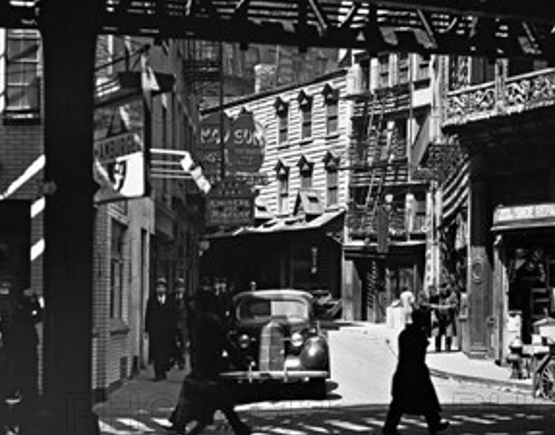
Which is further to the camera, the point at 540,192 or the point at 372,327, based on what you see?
the point at 372,327

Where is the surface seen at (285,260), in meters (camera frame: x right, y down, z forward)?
(0.42, 2.32, 77.01)

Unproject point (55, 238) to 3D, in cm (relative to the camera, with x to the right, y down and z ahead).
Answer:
(-222, 21, 1404)

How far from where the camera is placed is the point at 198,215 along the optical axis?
180 feet

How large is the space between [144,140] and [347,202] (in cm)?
5374

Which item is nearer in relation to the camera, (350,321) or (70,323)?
(70,323)

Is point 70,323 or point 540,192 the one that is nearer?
point 70,323

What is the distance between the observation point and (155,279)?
36.7m

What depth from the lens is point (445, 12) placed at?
1706 centimetres

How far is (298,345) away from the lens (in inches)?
1083

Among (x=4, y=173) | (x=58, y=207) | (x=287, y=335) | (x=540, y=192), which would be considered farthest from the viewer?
(x=540, y=192)

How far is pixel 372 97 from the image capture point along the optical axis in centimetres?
6485

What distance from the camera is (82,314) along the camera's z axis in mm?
14091

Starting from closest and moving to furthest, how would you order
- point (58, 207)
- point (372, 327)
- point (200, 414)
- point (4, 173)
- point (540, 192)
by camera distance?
point (58, 207) → point (200, 414) → point (4, 173) → point (540, 192) → point (372, 327)

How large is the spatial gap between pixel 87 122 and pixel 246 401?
1100 centimetres

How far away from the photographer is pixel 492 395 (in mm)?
27115

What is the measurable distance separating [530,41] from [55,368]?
347 inches

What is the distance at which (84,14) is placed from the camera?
1397 centimetres

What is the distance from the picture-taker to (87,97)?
14134 millimetres

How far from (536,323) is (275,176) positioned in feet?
157

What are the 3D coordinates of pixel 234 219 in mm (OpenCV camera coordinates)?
(-1138, 52, 37737)

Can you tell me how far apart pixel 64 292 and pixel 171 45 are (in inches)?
886

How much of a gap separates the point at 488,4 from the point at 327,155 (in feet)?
179
